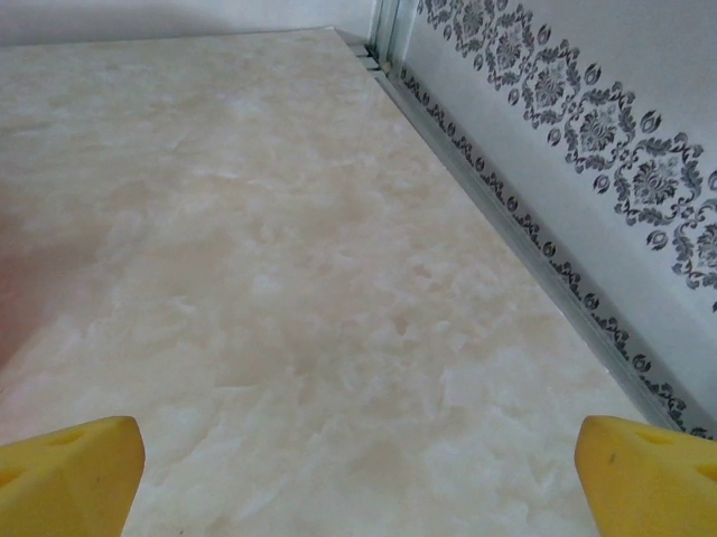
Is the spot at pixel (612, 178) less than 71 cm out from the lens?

yes

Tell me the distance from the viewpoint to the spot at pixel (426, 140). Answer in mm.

Approximately 441 mm.

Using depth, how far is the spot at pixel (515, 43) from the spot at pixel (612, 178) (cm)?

Approximately 15.0 cm.

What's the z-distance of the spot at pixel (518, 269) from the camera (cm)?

Approximately 32.9 cm.

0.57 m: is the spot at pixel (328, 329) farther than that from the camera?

no

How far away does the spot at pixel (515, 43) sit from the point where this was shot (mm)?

379 mm, roughly.

